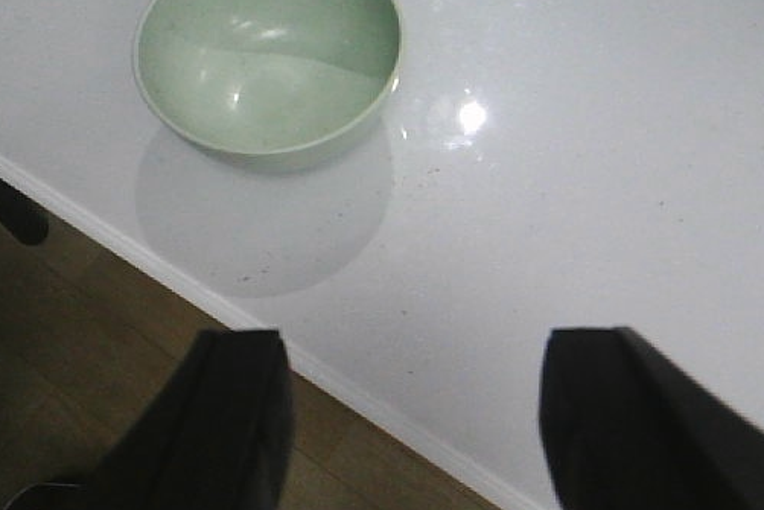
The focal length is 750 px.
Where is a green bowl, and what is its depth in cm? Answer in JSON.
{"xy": [267, 55], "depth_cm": 42.5}
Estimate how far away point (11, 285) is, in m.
1.156
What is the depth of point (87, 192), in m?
0.399
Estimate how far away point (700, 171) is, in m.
0.402
